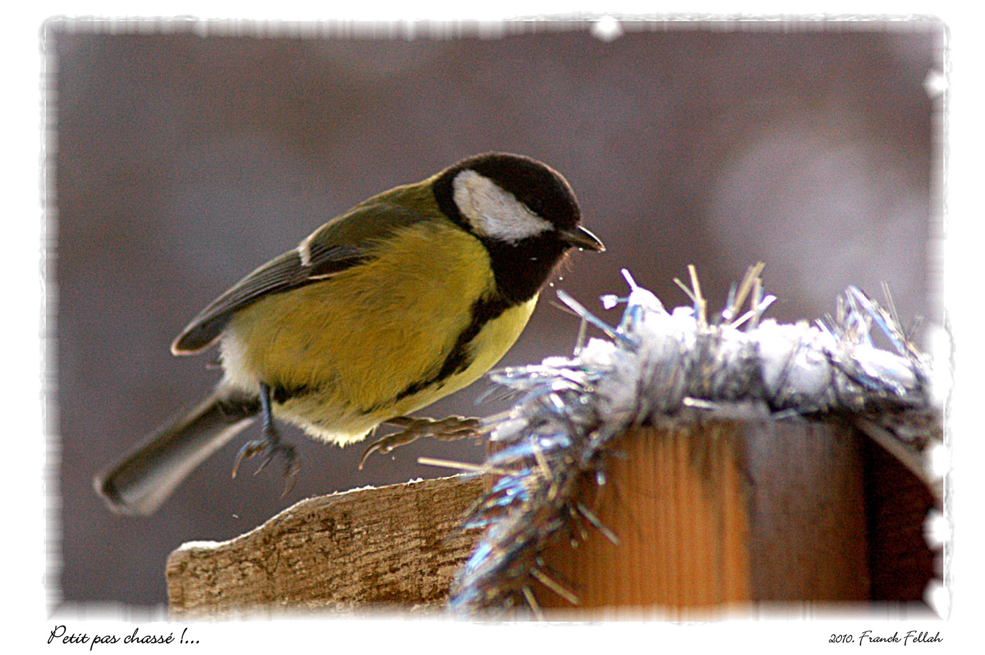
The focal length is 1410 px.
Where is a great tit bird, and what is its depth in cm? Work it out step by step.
Location: (366, 318)
Endpoints: (99, 492), (571, 192)
Size in the image = sqrt((571 - 99)^2 + (492 - 192)^2) = 559 px
True size: about 13.0 cm
Depth = focal length * true size / size in the image = 1410 * 13.0 / 559 = 32.8 cm
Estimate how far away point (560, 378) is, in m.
0.219
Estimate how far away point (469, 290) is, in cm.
31.2
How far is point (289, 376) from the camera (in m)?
0.332
